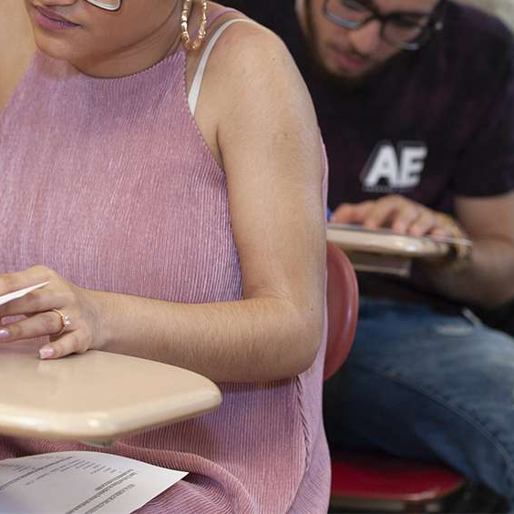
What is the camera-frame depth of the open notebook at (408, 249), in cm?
234.8
